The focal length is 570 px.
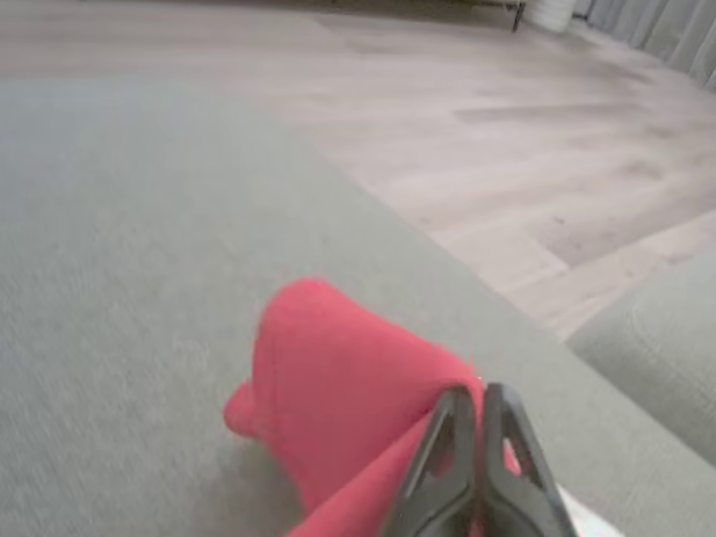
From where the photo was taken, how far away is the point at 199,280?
33.5cm

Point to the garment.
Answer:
(331, 394)

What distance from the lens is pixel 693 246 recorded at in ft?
4.593

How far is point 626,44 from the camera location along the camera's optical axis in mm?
3495

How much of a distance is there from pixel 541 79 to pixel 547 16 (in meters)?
0.931

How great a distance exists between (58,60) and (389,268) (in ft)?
4.448

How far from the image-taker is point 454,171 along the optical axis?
144.9 cm

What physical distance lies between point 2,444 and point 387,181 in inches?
45.22

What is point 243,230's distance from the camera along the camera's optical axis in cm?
38.7

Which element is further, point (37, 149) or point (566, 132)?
point (566, 132)

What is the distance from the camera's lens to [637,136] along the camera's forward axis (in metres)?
2.055

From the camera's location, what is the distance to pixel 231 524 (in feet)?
0.706

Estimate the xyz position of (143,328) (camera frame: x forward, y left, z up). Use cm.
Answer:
(29.7, 10.1, -3.0)

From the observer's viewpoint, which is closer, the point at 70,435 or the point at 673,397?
the point at 70,435

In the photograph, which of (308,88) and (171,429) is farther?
(308,88)

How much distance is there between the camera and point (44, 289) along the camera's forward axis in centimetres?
31.2

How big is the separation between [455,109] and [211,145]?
1.428 meters

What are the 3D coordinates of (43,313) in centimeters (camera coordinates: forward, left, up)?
(29.7, 14.5, -2.3)
